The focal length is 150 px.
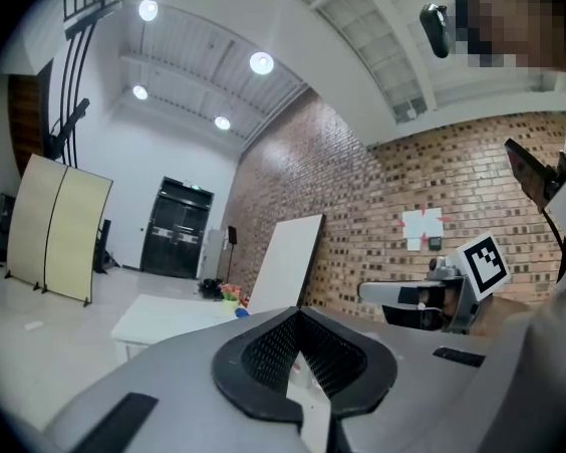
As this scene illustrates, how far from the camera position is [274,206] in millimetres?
2692

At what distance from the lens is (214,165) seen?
18.828 ft

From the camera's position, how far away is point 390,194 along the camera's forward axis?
113.0cm

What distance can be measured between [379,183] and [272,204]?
6.164ft

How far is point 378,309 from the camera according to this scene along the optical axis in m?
0.966

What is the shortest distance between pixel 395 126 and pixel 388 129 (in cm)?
7.7

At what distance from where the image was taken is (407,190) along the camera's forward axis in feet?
3.317

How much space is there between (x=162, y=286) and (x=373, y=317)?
462.8 cm

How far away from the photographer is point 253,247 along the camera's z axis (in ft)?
9.667

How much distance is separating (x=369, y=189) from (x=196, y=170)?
6.032 metres

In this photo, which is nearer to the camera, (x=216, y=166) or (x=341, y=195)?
(x=341, y=195)

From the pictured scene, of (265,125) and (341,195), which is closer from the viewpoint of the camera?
(341,195)

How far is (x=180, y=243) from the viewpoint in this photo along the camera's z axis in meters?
4.880

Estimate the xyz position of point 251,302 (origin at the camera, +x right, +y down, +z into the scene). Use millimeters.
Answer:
(-435, 1015, 1882)

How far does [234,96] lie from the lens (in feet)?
13.584

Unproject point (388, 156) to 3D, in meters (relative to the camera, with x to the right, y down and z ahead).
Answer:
(1.015, -0.702, 1.208)

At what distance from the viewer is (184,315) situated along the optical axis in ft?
2.471

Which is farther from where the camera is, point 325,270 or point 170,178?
point 170,178

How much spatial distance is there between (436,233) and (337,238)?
34.65 inches

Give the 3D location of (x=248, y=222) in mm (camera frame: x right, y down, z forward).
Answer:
(-799, -95, 3477)

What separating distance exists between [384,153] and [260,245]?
231.9 centimetres

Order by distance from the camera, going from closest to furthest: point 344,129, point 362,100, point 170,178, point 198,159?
1. point 362,100
2. point 344,129
3. point 170,178
4. point 198,159

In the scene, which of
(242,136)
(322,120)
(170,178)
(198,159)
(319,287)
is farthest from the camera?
(242,136)
